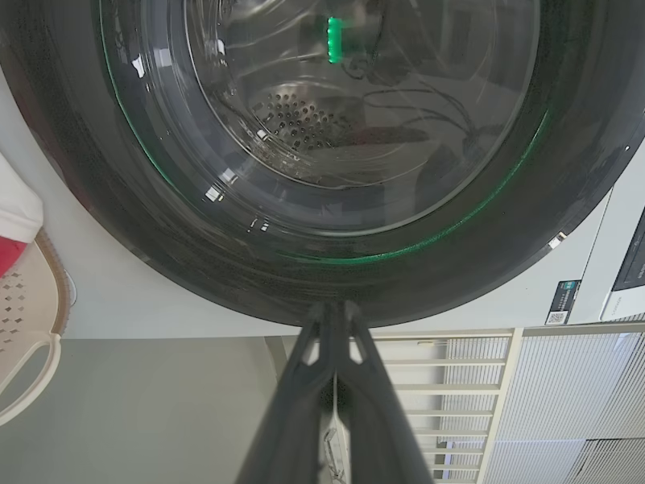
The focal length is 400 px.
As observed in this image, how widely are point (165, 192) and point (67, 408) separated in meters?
0.476

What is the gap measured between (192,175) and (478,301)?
1.077 ft

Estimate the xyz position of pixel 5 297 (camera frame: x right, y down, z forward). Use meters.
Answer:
(-0.347, 0.061, 0.423)

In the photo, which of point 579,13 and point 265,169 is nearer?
point 579,13

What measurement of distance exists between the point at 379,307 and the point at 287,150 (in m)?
0.180

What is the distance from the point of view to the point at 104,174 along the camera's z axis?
0.337 m

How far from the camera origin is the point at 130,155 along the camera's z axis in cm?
32.9

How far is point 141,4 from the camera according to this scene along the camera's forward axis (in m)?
0.288

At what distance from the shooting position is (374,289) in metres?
0.386

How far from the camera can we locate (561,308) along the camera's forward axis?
43.1cm

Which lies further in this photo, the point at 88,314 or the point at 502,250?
the point at 88,314

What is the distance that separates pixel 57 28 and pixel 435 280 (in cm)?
36.7

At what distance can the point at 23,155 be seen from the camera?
14.66 inches

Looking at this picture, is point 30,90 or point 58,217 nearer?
point 30,90

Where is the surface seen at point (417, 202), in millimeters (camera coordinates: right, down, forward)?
(90, -37, 370)

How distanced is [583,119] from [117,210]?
397 millimetres

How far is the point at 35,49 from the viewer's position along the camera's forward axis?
28.6 centimetres

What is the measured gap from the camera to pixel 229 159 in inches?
15.04

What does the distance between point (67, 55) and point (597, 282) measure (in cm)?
53.2

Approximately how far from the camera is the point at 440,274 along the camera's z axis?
368 millimetres

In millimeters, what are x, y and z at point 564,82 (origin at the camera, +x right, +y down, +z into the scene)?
(185, -122, 291)
